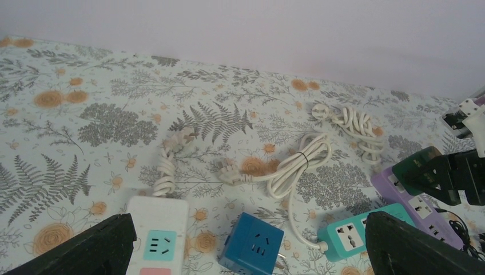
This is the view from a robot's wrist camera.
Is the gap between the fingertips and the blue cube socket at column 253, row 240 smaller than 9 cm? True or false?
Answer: false
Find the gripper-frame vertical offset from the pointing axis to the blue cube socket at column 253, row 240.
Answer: down: 16.8 cm
